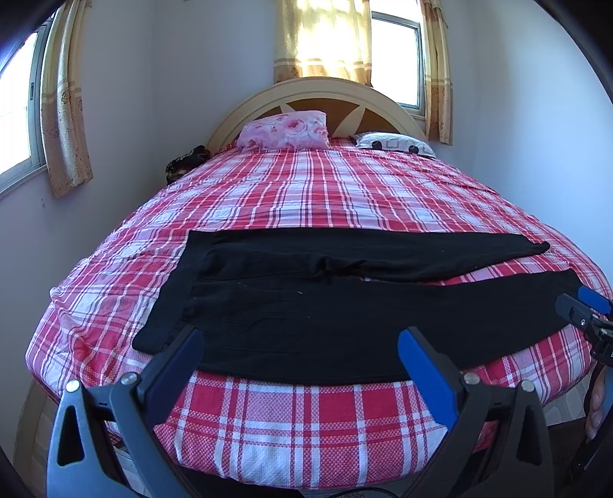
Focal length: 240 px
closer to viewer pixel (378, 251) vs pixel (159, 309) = pixel (159, 309)
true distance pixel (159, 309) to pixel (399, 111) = 2067 millimetres
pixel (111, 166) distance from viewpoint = 1083 millimetres
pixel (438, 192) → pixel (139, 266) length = 897 millimetres
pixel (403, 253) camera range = 379 millimetres
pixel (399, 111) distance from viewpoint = 1509 millimetres
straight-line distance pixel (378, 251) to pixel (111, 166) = 1659 millimetres
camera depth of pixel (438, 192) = 700 millimetres
